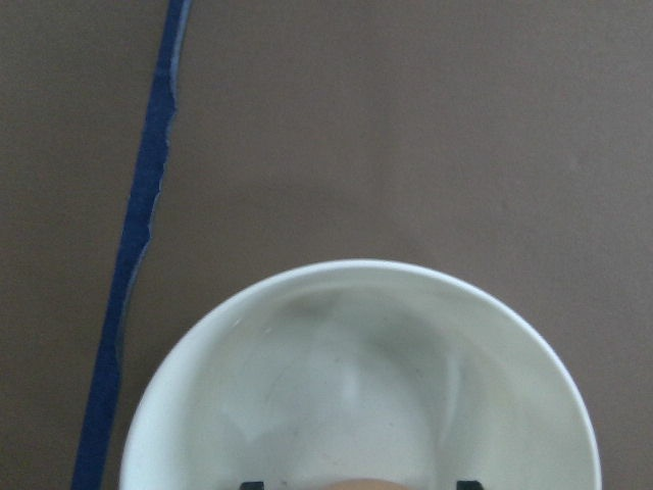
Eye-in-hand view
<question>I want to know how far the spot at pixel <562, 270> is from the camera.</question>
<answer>16.4 cm</answer>
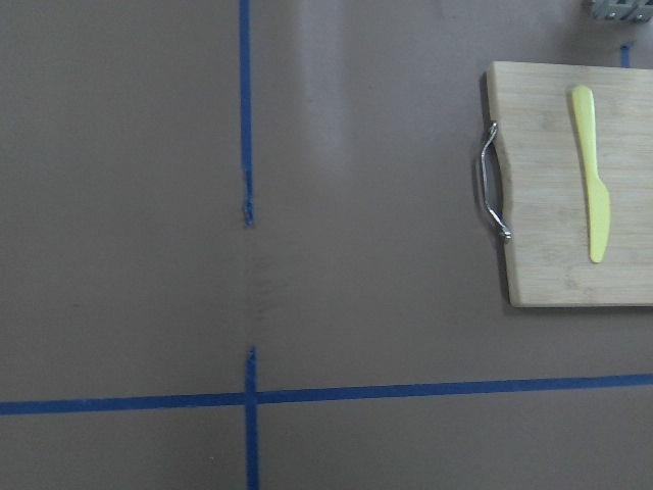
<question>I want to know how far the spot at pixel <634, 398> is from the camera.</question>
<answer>42.9 cm</answer>
